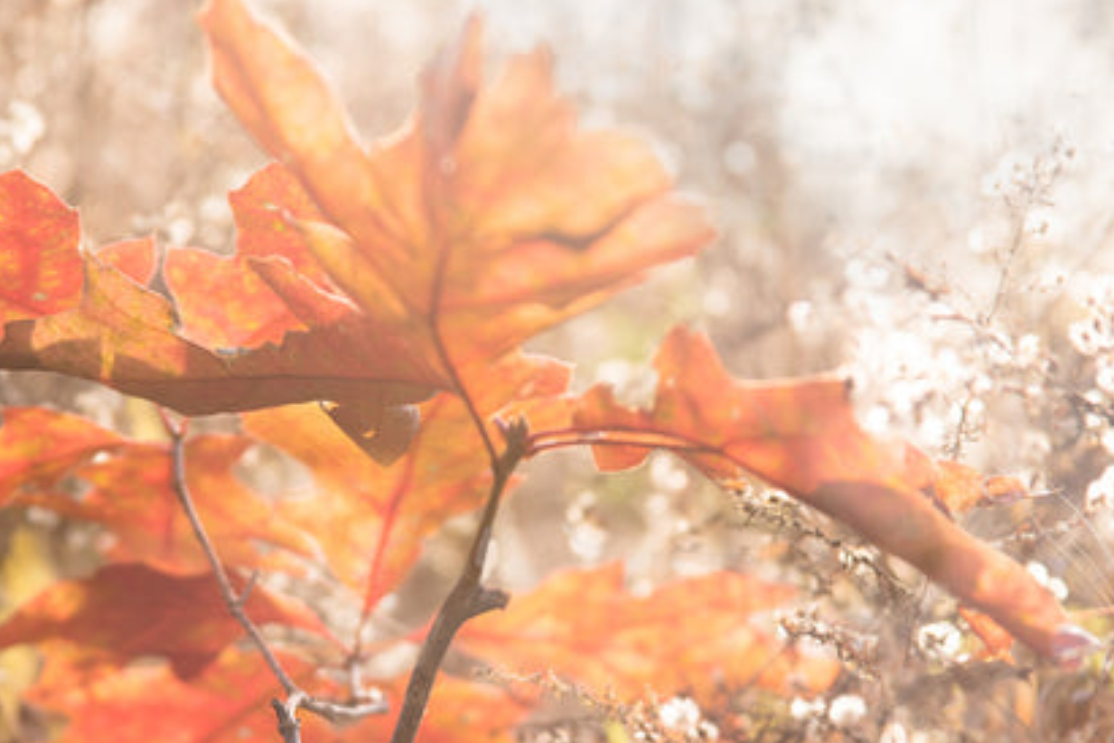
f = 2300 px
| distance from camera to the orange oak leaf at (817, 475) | 50 cm |
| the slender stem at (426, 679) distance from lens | 50 cm |
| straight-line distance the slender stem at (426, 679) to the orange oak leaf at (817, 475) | 10 cm |
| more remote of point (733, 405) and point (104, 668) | point (104, 668) |
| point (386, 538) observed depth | 58 cm |
